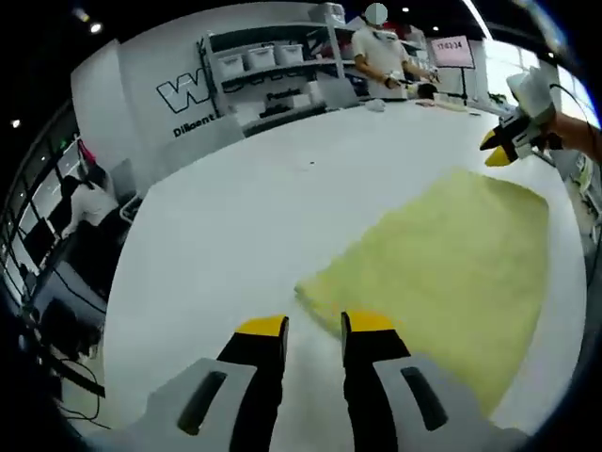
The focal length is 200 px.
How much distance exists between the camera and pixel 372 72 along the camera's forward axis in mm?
1061

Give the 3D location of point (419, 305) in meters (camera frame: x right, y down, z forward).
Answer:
(0.093, 0.065, 0.136)

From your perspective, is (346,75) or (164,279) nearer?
(164,279)

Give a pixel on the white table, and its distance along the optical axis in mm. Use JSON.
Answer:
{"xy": [244, 206], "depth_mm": 325}

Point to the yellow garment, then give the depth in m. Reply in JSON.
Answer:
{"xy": [443, 255], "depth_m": 0.166}

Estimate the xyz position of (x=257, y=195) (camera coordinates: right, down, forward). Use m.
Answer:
(-0.086, -0.054, 0.346)

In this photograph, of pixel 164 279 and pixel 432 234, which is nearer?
pixel 432 234

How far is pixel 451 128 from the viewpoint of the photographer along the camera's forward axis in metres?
0.525

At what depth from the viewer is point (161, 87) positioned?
144.5cm

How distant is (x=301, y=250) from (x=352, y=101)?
2330 millimetres

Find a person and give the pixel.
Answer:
(381, 57)

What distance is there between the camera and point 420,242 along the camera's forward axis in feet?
0.612

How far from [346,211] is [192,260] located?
221 mm

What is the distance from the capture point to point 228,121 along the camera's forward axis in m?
0.876

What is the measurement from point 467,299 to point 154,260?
414mm

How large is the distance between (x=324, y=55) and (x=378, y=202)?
112.72 inches

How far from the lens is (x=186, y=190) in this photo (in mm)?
472

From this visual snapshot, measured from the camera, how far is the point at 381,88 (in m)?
1.149

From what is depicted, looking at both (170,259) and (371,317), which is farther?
(170,259)

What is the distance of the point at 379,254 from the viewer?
0.189 meters
